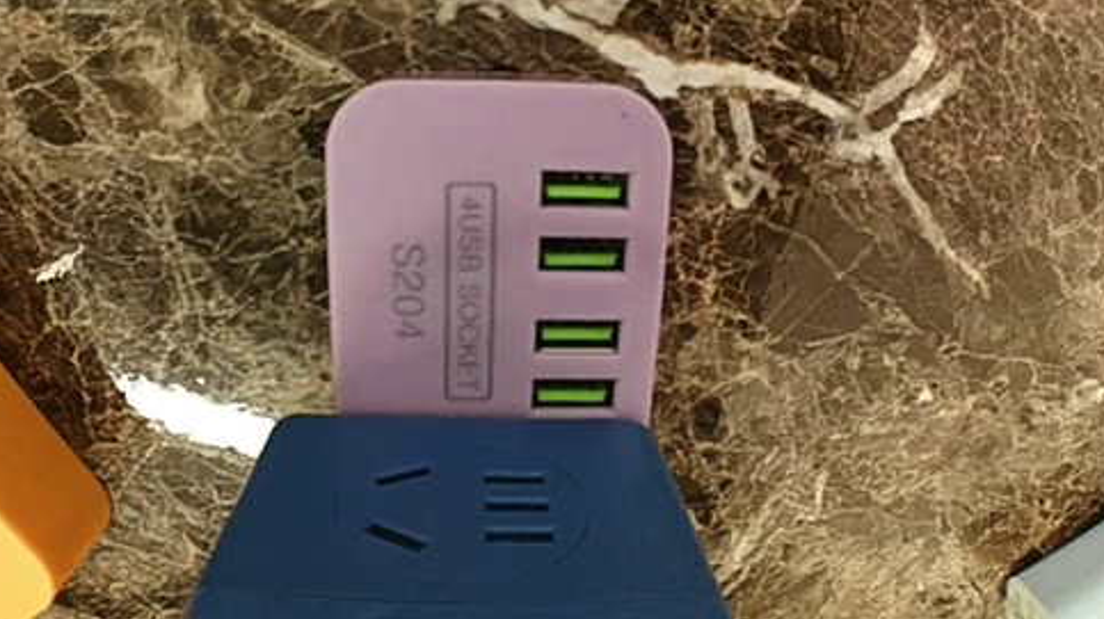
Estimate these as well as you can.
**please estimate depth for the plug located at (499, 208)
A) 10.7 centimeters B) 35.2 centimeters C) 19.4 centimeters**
A

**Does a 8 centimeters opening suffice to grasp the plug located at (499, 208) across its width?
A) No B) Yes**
B

